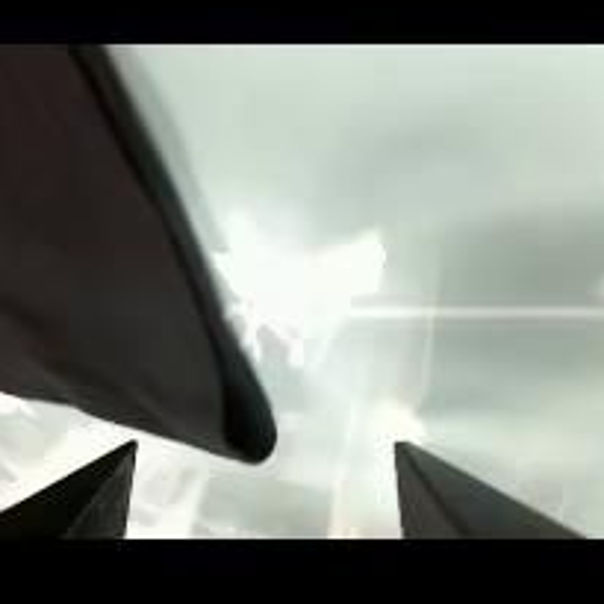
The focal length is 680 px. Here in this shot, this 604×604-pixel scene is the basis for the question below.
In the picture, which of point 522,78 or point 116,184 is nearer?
point 522,78

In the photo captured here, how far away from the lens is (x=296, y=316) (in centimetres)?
18.8

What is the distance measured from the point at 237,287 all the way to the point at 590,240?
9.4cm

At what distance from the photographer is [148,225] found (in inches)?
7.23

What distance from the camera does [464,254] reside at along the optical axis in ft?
0.480

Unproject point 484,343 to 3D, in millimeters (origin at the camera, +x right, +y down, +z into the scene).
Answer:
(43, 10, 162)

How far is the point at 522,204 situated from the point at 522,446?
0.252 feet

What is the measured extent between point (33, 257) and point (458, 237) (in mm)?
148

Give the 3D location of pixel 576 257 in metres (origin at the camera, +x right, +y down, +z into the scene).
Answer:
(0.053, -0.008, 0.135)

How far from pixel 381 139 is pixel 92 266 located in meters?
0.114

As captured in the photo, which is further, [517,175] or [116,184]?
[116,184]

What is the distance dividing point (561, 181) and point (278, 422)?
137 millimetres

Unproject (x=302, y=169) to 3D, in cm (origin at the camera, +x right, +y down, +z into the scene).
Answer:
(0.0, -2.9, 15.0)

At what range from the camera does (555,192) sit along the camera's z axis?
127mm

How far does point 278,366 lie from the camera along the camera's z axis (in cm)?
20.9

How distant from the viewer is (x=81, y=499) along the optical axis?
0.146 meters

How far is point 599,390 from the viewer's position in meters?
0.155

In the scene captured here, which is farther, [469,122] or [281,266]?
[281,266]

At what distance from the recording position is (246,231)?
17.2cm

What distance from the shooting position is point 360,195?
0.485 feet

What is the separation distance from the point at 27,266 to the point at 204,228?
0.289 feet
